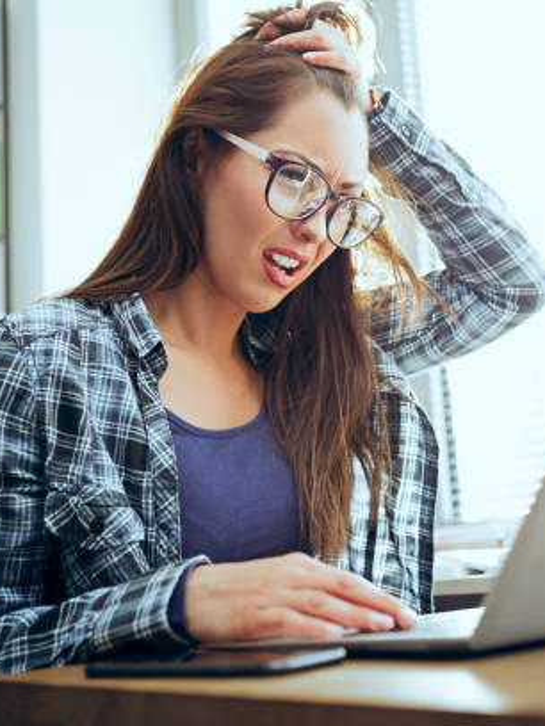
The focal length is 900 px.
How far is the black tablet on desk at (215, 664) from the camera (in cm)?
46.5
